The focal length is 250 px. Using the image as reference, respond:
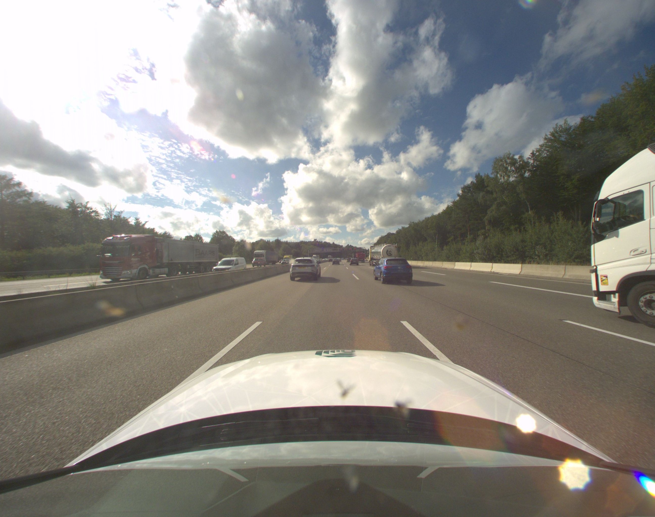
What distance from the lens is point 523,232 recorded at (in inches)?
1716

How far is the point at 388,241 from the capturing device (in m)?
34.7

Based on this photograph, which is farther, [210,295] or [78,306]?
[210,295]

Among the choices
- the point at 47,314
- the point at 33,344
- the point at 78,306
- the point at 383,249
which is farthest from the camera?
the point at 383,249

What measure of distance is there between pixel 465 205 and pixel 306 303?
218ft

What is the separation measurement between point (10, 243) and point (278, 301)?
5751 cm

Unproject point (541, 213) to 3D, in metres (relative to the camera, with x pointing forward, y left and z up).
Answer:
(48.57, -41.54, 8.54)

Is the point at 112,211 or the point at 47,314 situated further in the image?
the point at 112,211

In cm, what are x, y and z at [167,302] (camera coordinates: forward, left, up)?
(889, 597, -161)

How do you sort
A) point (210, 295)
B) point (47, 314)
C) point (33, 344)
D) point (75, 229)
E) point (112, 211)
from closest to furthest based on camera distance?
point (33, 344) → point (47, 314) → point (210, 295) → point (75, 229) → point (112, 211)

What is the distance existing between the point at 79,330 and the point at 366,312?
6699 mm

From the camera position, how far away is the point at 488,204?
57254mm

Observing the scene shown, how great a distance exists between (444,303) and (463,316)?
187cm

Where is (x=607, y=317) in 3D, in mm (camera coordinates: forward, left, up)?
(5902, -6638, -1445)

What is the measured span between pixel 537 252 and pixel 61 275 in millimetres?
66535

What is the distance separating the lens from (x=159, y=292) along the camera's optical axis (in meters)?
8.79

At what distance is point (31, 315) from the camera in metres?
5.10

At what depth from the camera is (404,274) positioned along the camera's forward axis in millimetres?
12930

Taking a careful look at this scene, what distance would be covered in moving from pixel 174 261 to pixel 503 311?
27.4 m

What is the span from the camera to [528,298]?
29.0 ft

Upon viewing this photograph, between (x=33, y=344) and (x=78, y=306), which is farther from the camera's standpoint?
(x=78, y=306)

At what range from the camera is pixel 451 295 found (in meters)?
9.58

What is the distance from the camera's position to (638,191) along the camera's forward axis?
16.5ft
